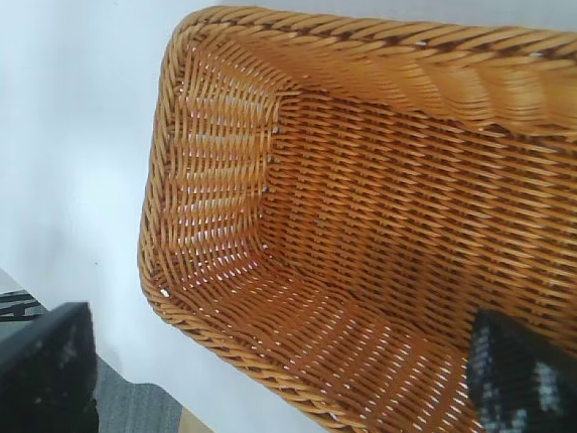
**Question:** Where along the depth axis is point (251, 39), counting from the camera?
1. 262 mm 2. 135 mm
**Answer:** 1

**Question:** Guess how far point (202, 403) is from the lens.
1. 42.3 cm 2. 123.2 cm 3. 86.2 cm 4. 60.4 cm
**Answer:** 1

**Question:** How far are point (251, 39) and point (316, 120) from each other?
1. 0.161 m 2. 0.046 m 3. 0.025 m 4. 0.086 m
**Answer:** 4

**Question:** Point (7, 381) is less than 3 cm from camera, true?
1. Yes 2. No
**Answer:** 2

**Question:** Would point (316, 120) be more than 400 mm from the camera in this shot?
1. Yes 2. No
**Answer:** 2

